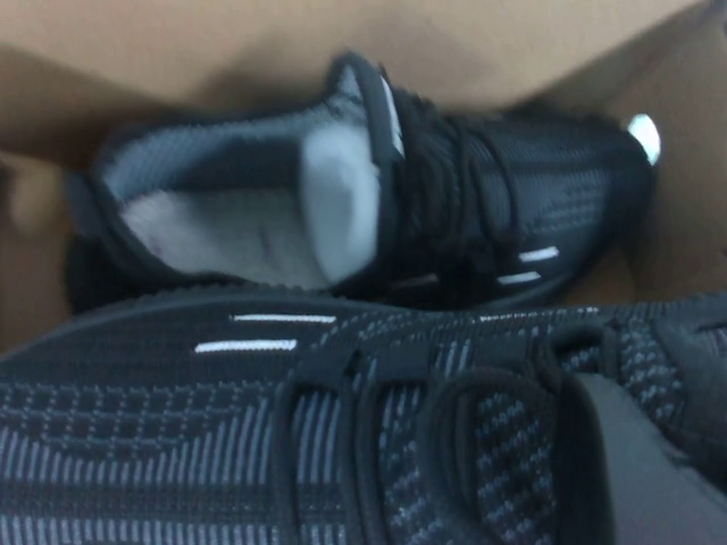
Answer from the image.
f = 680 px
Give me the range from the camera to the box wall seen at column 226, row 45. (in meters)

0.249 meters.

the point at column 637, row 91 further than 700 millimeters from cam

No.

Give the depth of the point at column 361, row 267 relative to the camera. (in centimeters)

26.3 centimeters.

